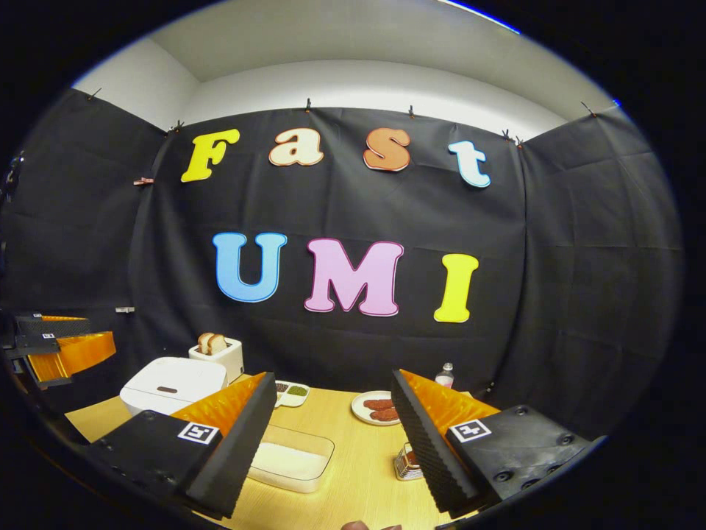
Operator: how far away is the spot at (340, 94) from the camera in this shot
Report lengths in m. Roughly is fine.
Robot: 0.94m.
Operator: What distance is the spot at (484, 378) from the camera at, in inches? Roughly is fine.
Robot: 35in.
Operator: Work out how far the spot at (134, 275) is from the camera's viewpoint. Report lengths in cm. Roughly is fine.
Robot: 73cm.
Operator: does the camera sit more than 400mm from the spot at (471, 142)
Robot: Yes.
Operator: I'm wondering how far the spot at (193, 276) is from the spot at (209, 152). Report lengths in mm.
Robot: 640mm.
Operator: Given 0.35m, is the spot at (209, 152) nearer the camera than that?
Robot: No.
